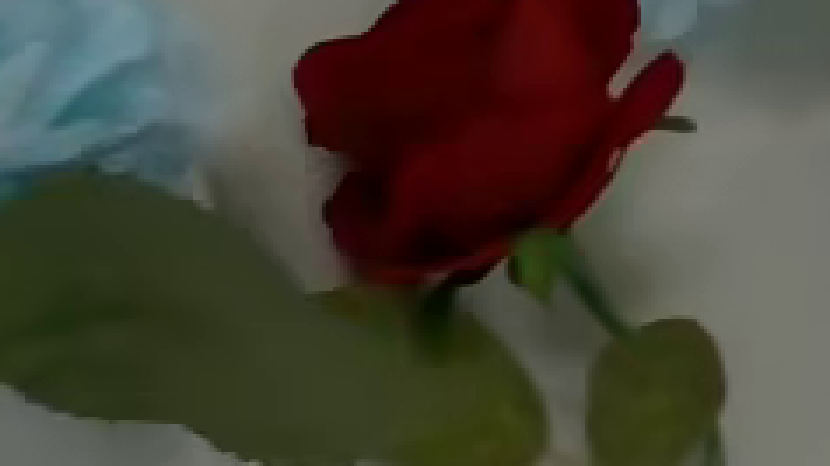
Estimate the physical length of the red rose located at (x=478, y=110) from the picture.
8.9 cm
